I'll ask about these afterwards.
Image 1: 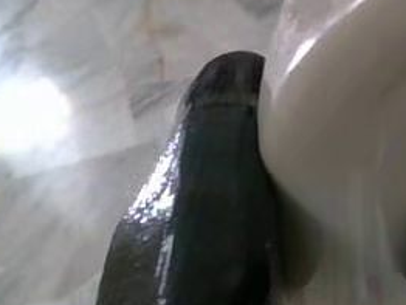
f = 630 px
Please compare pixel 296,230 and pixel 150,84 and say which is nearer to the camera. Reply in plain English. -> Between pixel 296,230 and pixel 150,84, the lens is nearest to pixel 296,230.
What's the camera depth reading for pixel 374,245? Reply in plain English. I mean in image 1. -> The image puts pixel 374,245 at a depth of 0.071 metres.
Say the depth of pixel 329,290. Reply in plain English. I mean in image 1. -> Pixel 329,290 sits 0.081 metres from the camera.
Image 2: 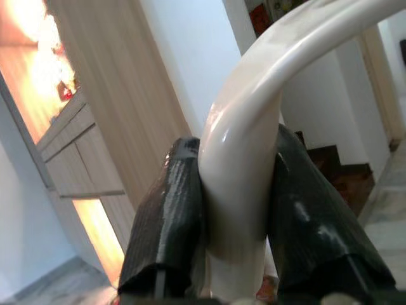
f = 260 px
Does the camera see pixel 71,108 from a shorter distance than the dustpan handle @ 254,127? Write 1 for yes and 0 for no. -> 0
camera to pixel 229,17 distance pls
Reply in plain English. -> The z-distance from the camera to pixel 229,17 is 0.927 metres.
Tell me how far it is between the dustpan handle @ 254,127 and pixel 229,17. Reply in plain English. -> The actual distance between the dustpan handle @ 254,127 and pixel 229,17 is close to 0.990 metres.
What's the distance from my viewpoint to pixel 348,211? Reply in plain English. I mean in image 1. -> Pixel 348,211 has a depth from the camera of 0.066 metres.
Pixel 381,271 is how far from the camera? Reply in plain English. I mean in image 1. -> The estimated depth of pixel 381,271 from the camera is 0.075 metres.
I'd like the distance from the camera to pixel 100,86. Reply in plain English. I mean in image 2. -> The distance between the lens and pixel 100,86 is 0.996 metres.
